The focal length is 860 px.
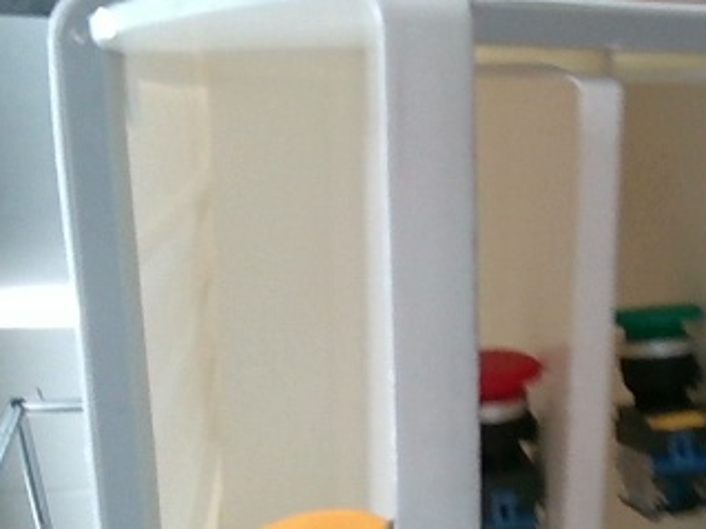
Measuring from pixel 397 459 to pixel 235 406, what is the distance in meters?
0.198

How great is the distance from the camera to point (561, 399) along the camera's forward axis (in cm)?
26.5

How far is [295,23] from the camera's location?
0.159 metres

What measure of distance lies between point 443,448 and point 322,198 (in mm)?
186

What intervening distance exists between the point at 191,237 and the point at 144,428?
0.067 meters

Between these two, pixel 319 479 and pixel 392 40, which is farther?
pixel 319 479

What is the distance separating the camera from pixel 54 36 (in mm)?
213

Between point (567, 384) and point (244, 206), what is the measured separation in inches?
4.91

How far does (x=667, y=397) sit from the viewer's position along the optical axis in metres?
0.307

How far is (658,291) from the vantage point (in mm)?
329

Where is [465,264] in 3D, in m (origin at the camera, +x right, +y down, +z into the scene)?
(0.016, 0.000, 0.120)

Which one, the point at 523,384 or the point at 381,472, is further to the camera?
the point at 523,384

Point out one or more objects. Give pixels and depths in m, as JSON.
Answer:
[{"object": "green button", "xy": [660, 324], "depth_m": 0.308}, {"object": "red button", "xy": [507, 379], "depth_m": 0.301}]

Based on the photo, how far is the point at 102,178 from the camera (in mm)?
221

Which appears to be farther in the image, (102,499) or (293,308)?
(293,308)

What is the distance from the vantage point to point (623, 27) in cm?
21.7

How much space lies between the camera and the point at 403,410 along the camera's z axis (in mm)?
121

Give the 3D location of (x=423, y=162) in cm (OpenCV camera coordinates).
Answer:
(1.0, -1.4, 11.8)
